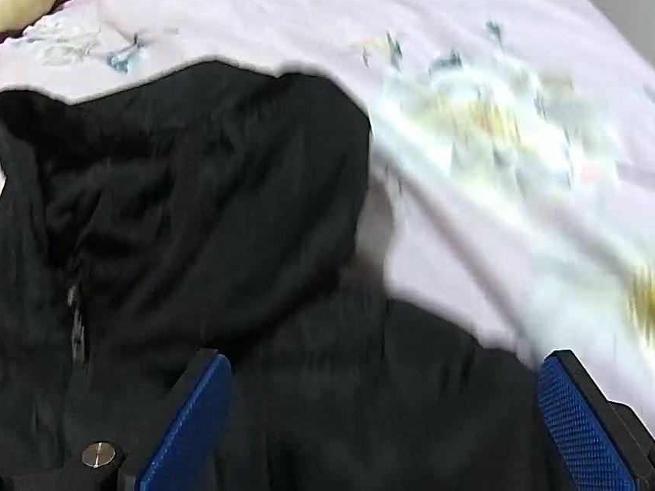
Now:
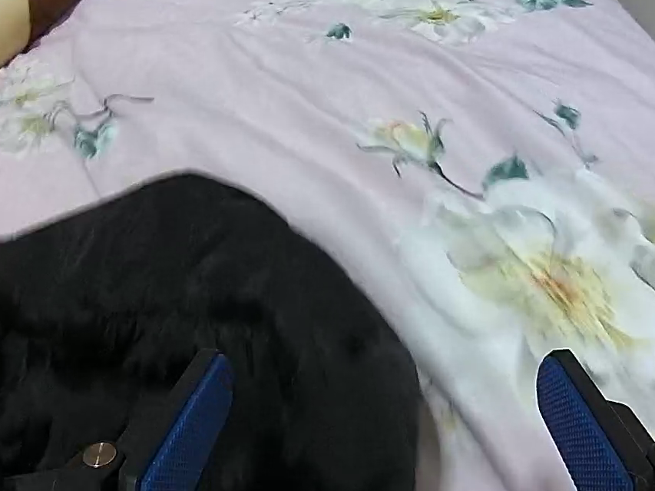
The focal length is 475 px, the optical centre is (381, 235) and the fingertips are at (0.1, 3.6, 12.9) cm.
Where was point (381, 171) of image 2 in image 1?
[355, 65]
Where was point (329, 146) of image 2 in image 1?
[317, 53]
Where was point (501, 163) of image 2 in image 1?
[444, 58]
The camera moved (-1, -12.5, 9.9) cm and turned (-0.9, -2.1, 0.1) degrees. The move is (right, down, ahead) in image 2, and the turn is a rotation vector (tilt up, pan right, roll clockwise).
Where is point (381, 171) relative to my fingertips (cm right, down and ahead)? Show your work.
In image 1: (355, 65)
Lens distortion: too large to triangulate
Estimated depth ≈ 33.6 cm
Right of the camera = (x - centre x) × depth / focal length = (381 - 381) × 33.6 / 475 = 0.0 cm
Down from the camera = (y - centre y) × depth / focal length = (171 - 235) × 33.6 / 475 = -4.5 cm
From the fingertips = (right, down, depth) - fingertips = (0.0, -4.5, 33.6) - (0.1, 3.6, 12.9) = (-0.1, -8.1, 20.7) cm
Between the fingers? no
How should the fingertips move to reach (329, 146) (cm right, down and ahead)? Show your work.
In image 1: (317, 53)
Lens distortion: too large to triangulate
Estimated depth ≈ 35.9 cm
Right of the camera = (x - centre x) × depth / focal length = (329 - 381) × 35.9 / 475 = -3.9 cm
Down from the camera = (y - centre y) × depth / focal length = (146 - 235) × 35.9 / 475 = -6.7 cm
From the fingertips = (right, down, depth) - fingertips = (-3.9, -6.7, 35.9) - (0.1, 3.6, 12.9) = (-4.0, -10.3, 23.0) cm
Between the fingers? no
